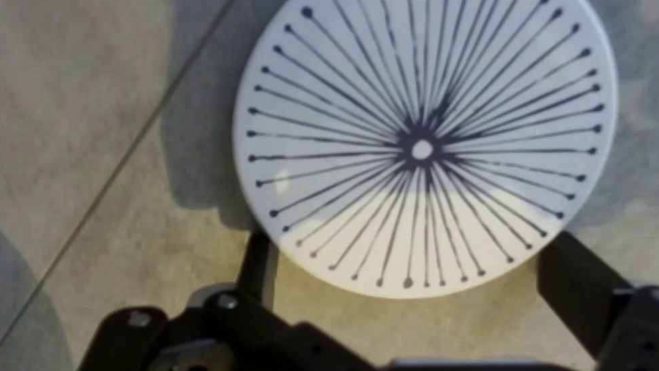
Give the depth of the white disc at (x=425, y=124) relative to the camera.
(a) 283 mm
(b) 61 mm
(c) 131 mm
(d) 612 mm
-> (c)
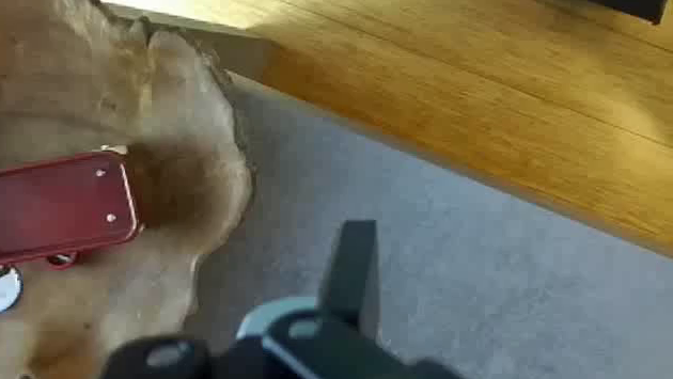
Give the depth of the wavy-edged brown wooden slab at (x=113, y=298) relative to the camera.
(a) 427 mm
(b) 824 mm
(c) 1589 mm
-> (a)
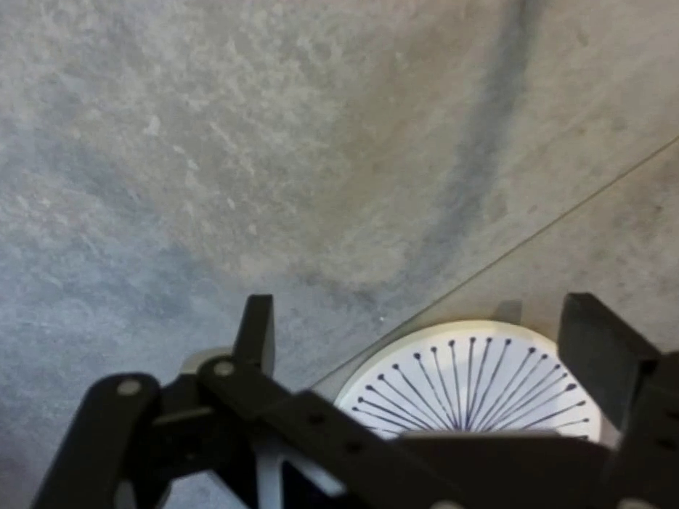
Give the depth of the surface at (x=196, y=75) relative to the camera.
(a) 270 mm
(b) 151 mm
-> (b)
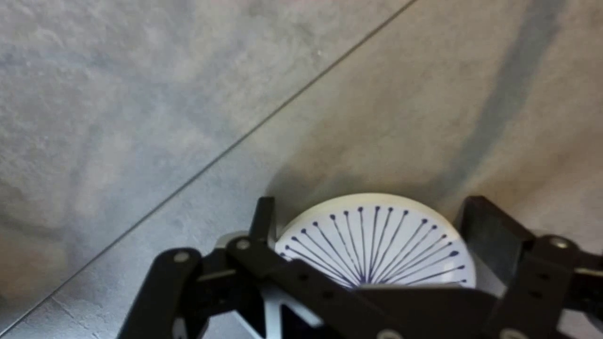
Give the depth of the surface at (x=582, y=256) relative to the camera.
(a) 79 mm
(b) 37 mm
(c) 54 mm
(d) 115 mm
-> (d)
